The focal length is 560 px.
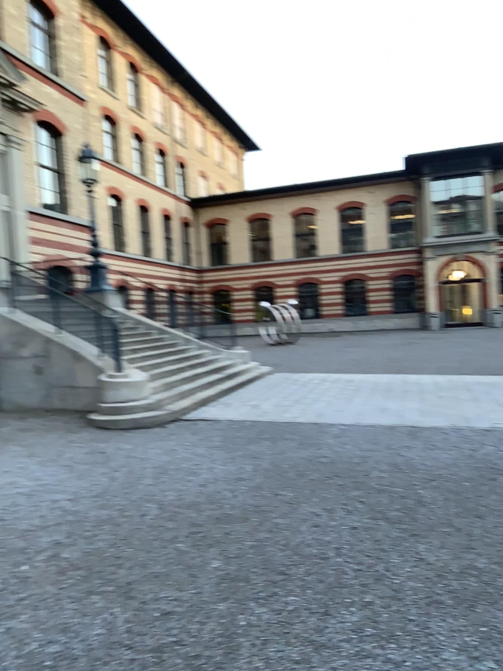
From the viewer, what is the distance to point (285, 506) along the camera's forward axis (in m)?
4.55

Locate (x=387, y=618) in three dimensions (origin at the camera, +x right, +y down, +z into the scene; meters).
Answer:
(0.70, 1.47, 2.83)

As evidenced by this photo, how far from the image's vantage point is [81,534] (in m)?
4.07

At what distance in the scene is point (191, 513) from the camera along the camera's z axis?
4422 millimetres

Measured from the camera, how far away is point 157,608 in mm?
3027

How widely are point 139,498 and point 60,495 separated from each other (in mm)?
724

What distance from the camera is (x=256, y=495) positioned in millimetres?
4816

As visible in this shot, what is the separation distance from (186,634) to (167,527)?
1411mm

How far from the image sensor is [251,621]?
2877 millimetres

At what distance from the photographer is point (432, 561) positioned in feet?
11.4

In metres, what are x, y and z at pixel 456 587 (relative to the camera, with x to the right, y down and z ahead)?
(1.16, 1.46, 3.15)

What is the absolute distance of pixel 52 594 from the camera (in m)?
3.18

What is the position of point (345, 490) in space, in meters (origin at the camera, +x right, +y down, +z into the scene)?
(0.83, 1.41, 4.88)

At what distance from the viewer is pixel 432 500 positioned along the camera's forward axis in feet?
14.9
